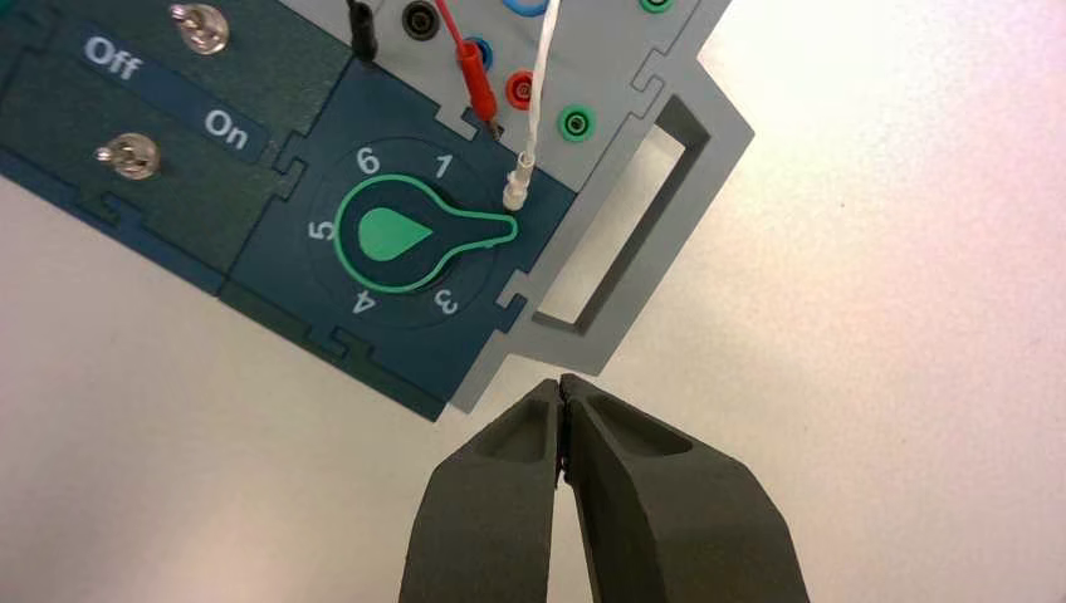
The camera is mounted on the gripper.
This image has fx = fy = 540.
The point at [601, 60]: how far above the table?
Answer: It's 9cm up.
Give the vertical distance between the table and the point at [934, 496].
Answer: Its height is 0cm.
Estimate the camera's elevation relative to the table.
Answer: The camera is at 30cm.
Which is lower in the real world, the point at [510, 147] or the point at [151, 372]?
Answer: It's the point at [151, 372].
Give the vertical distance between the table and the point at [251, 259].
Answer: Its height is 9cm.
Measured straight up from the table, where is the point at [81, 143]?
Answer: Its height is 9cm.
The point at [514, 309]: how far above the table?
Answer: It's 9cm up.
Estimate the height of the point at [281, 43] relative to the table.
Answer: It's 9cm up.
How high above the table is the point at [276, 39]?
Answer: Its height is 9cm.
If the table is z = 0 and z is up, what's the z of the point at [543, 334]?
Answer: It's 9cm up.
